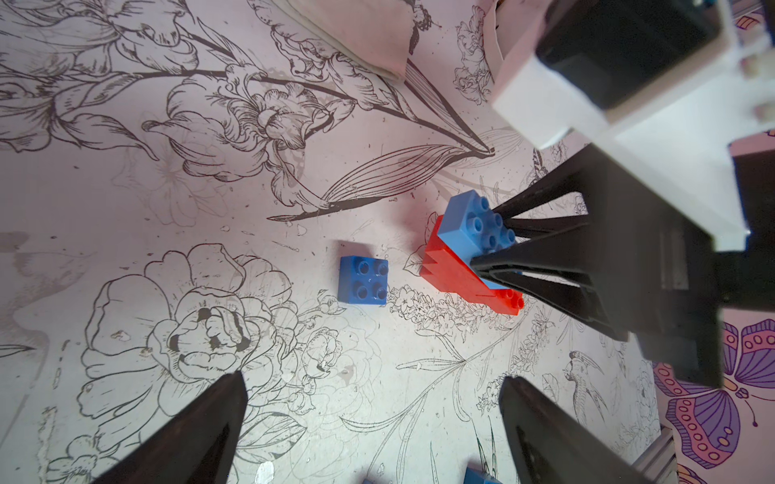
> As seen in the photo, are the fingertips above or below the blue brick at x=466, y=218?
Below
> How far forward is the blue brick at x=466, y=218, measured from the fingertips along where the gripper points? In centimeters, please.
About 9.1 cm
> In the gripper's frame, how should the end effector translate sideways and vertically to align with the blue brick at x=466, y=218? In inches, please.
Right: 2.2 in, up: 0.9 in
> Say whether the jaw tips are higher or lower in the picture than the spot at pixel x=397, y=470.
Higher
